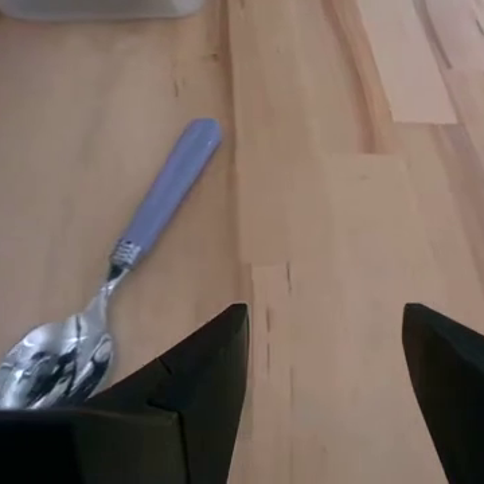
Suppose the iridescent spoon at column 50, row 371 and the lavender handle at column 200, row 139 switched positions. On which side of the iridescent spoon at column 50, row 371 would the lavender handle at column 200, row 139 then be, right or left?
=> left
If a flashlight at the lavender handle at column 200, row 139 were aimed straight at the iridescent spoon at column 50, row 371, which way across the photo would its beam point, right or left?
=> left
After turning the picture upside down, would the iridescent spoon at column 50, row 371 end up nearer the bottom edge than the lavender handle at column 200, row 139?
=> no
